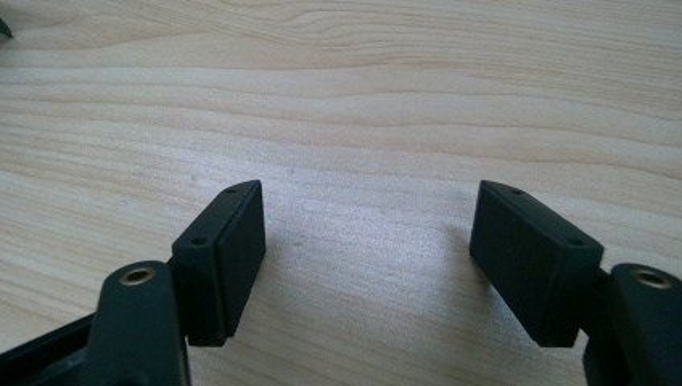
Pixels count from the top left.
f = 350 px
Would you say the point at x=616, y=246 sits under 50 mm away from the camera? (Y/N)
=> N.
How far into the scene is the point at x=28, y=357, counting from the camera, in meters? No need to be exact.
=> Approx. 0.06 m.
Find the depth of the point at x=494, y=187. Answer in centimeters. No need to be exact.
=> Approx. 9 cm.
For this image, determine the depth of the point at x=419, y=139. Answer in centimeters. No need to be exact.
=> Approx. 12 cm.
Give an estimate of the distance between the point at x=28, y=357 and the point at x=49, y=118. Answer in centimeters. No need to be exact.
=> Approx. 11 cm.
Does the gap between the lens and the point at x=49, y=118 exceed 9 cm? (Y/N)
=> Y.
